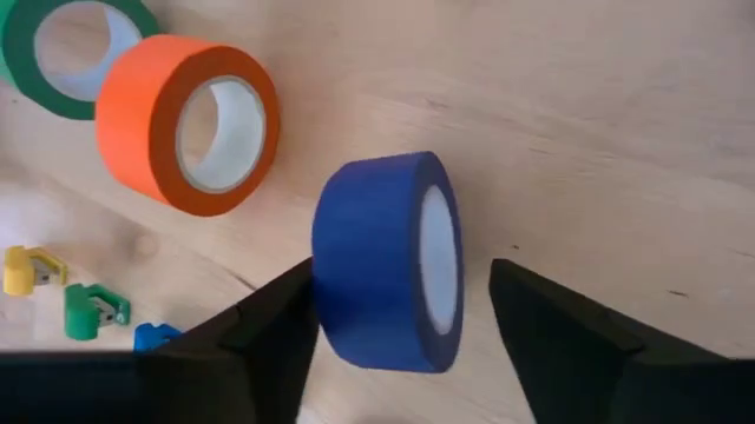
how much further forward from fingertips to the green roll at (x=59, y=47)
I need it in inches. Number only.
3.1

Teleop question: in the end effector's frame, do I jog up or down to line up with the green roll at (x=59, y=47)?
up

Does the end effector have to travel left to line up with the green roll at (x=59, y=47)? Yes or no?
Yes

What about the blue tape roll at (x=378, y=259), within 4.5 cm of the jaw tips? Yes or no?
Yes

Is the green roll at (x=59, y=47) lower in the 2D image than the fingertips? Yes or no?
No

